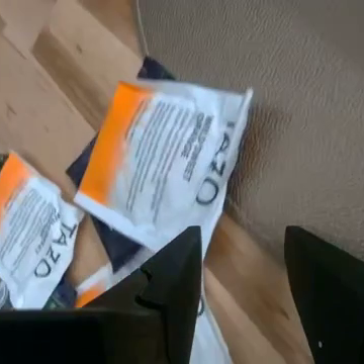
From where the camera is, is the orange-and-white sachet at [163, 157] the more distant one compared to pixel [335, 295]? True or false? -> True
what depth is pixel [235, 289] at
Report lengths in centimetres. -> 12.6 centimetres
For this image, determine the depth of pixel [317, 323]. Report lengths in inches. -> 3.1 inches
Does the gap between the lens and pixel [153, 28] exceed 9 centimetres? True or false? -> True
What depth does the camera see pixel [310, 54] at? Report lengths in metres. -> 0.116 metres
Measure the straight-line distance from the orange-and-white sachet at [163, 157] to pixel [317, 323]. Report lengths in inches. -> 3.2 inches
